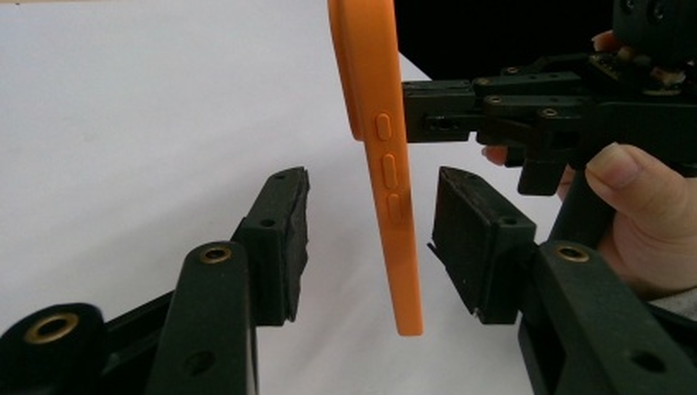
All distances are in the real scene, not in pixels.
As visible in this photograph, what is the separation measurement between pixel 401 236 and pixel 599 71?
0.124m

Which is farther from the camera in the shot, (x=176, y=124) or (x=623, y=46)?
(x=176, y=124)

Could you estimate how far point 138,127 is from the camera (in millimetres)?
251

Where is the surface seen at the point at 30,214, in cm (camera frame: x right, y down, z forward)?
(-16.9, 0.9, 18.8)

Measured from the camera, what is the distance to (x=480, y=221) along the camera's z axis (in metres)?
0.082

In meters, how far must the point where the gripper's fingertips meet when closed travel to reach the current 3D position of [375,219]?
0.184

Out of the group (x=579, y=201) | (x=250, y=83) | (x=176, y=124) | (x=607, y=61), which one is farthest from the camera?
(x=250, y=83)

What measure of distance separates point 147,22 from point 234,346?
36.4 cm

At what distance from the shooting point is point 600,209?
0.178 metres

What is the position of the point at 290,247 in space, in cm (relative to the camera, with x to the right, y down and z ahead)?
(-1.4, 1.2, 8.5)

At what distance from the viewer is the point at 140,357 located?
0.063 metres

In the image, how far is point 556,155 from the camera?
14.2cm

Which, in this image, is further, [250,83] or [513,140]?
[250,83]

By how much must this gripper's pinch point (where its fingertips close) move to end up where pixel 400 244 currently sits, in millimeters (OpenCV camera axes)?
(7, 7, 1)

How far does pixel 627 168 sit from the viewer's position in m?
0.131

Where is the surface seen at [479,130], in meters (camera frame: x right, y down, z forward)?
(0.057, -0.029, 0.156)

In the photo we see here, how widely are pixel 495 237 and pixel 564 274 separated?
0.052 ft

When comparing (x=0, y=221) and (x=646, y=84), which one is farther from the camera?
(x=0, y=221)

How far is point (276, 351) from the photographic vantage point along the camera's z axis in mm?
201

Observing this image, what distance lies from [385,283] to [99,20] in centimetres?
31.9

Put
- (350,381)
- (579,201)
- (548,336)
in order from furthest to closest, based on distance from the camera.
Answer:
1. (350,381)
2. (579,201)
3. (548,336)

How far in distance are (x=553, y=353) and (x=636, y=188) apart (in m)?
0.101

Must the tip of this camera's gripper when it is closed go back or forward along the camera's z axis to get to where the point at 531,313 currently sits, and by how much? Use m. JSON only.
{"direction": "back", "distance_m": 0.038}

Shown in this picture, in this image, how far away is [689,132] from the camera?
0.429ft

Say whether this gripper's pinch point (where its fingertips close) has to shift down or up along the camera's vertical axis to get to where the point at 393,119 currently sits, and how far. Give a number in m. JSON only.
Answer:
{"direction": "up", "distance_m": 0.027}

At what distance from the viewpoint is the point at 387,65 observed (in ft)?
0.264

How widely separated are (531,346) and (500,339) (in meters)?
0.234
